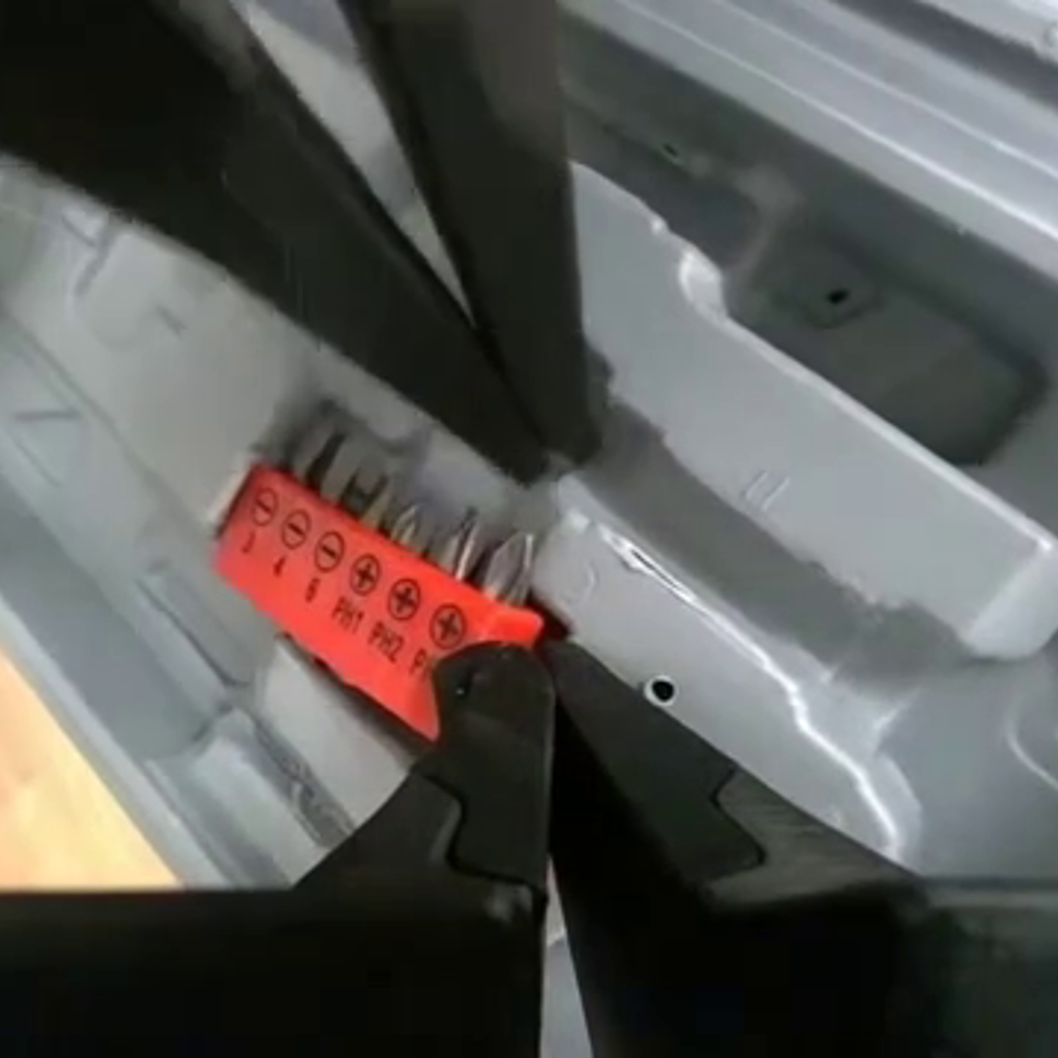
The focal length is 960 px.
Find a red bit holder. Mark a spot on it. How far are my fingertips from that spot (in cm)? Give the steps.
Where the fingertips would meet: pixel (554, 694), depth ≈ 10.9 cm
Red bit holder: pixel (354, 592), depth ≈ 12.4 cm
Ahead = object depth - fingertip depth = 12.4 - 10.9 = 1.5 cm
Right of the fingertips ≈ -2.5 cm
Down from the fingertips ≈ -1.1 cm
Distance = √(ahead² + right² + down²) = √(1.5² + (-2.5)² + (-1.1)²) = 3.1 cm
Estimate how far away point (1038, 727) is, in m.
0.102
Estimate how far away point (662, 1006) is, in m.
0.064
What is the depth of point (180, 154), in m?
0.065
